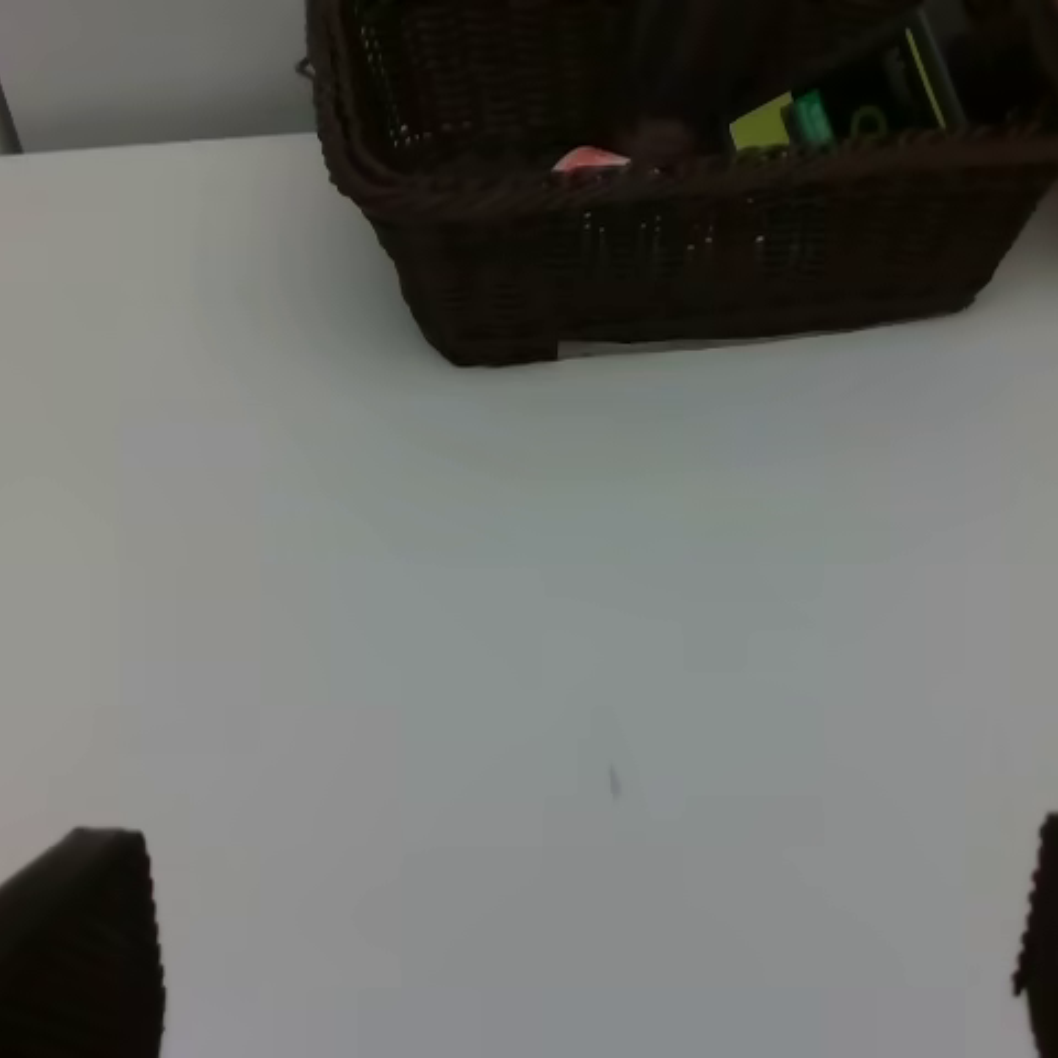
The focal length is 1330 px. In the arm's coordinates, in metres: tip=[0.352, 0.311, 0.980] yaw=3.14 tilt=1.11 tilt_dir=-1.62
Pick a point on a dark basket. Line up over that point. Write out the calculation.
Dark basket: pixel (719, 245)
Where the gripper would land: below the image
Error right in the image: about 0.080 m
Error up in the image: about 0.355 m
Image right, in the arm's axes = (cos(yaw), sin(yaw)) = (cos(3.14), sin(3.14)) = (-1.000, 0.002)
Image up, in the arm's axes = (-sin(yaw), cos(yaw)) = (-0.002, -1.000)
Move = error right * image right + error up * image up = 0.080 * (-1.000, 0.002) + 0.355 * (-0.002, -1.000) = (-0.081, -0.355) m
Target = tip + move = (0.352, 0.311) + (-0.081, -0.355) = (0.271, -0.044) m
Distance to move = sqrt((-0.081)^2 + (-0.355)^2) = 0.364 m
Lined up to begin with (within 0.02 m)? 0.364 >= 0.02, so no
